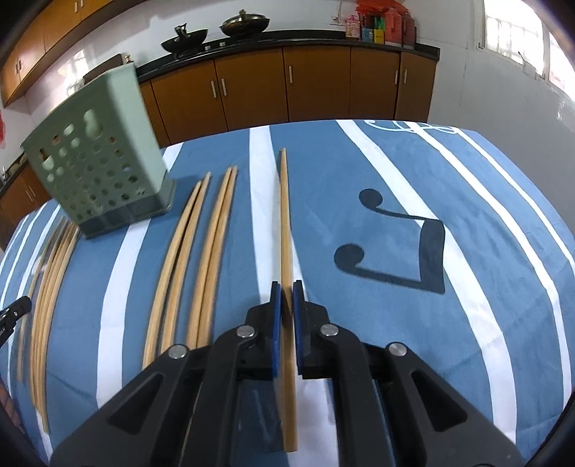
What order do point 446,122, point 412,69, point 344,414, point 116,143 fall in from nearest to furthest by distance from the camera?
point 344,414 < point 116,143 < point 412,69 < point 446,122

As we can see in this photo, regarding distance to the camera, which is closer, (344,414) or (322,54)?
(344,414)

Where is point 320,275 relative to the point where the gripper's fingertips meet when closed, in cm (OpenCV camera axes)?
(2.0, -1.0, 0.9)

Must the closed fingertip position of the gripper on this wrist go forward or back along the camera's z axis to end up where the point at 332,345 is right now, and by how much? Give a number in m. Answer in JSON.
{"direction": "back", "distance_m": 0.062}

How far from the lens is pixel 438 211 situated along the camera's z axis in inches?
6.67

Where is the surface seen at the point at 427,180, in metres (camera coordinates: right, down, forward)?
(0.154, -0.059, 0.202)

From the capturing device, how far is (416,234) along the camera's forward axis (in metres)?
0.154

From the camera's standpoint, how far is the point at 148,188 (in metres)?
0.168

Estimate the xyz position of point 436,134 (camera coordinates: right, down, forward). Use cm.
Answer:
(25.8, -17.2, 28.8)

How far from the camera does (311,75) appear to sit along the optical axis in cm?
105.2

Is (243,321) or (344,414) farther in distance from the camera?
(243,321)

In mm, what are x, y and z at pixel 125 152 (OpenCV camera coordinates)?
(-129, -66, 134)

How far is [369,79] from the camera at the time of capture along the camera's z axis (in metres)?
1.098

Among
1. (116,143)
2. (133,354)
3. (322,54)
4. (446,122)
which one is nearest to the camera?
(133,354)

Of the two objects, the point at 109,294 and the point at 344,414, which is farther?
the point at 109,294

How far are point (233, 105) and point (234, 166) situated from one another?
113.3 centimetres

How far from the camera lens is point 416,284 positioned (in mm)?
127

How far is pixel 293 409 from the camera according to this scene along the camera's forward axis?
8.6 cm

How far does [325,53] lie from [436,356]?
55.63 inches

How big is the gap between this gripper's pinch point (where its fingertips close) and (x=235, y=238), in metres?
0.062

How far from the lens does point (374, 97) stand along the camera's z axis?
1.201 m

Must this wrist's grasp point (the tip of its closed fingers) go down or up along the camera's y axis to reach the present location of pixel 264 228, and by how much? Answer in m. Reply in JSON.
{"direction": "up", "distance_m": 0.041}

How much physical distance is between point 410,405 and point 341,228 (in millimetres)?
135

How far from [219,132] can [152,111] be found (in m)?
0.454

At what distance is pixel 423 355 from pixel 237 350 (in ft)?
0.348

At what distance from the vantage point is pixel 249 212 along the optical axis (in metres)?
0.181
